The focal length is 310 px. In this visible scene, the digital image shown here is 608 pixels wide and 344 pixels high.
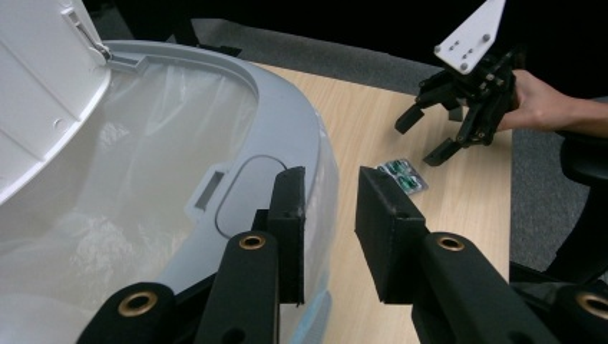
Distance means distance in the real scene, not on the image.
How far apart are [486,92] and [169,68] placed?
1.056 ft

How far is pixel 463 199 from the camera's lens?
1.327ft

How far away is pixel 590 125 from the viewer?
1.213 feet

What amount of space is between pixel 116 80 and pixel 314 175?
166 millimetres

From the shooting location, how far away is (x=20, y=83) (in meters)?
0.168

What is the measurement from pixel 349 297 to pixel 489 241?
0.601 ft

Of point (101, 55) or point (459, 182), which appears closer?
point (101, 55)

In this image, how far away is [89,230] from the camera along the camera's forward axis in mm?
221

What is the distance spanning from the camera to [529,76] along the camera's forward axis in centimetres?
36.6

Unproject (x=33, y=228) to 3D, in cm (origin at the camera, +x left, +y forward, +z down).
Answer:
(17.0, 19.4, 3.5)

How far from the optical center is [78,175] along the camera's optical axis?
21.4 centimetres

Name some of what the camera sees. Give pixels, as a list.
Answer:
- crinkled clear plastic liner [144,172]

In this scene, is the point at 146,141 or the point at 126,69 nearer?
the point at 126,69

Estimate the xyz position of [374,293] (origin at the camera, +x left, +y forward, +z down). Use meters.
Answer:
(-0.078, 0.341, 0.133)

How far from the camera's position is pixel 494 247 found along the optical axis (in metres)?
0.365

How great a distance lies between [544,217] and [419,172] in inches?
37.49

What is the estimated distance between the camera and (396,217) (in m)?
0.074

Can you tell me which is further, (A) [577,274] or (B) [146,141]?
(A) [577,274]
